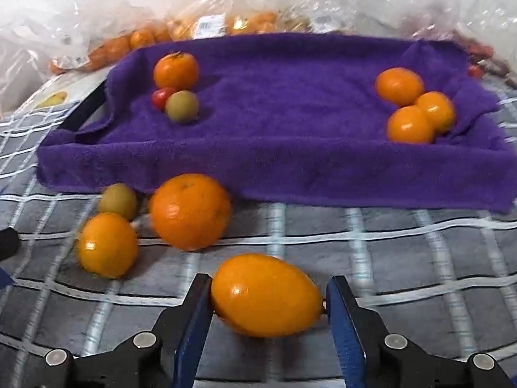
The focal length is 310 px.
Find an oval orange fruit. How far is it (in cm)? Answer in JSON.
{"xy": [263, 295], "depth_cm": 9.9}
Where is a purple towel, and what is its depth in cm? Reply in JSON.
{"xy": [290, 125], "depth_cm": 21.8}
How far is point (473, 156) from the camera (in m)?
0.141
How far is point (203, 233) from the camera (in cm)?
14.3
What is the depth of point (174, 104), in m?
0.219
